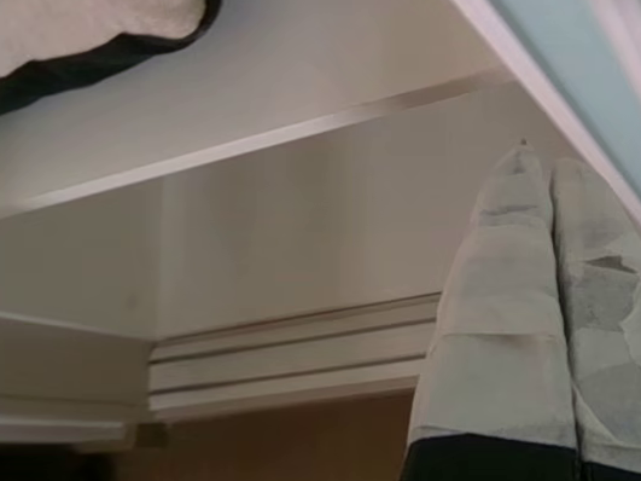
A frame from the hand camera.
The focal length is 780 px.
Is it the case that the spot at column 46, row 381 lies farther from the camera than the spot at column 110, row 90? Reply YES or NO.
YES
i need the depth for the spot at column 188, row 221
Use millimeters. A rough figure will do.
about 1176 millimetres
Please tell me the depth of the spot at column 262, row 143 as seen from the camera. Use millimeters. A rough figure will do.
about 514 millimetres
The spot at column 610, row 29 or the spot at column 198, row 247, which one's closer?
the spot at column 610, row 29
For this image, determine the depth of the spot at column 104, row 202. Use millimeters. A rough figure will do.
about 1098 millimetres
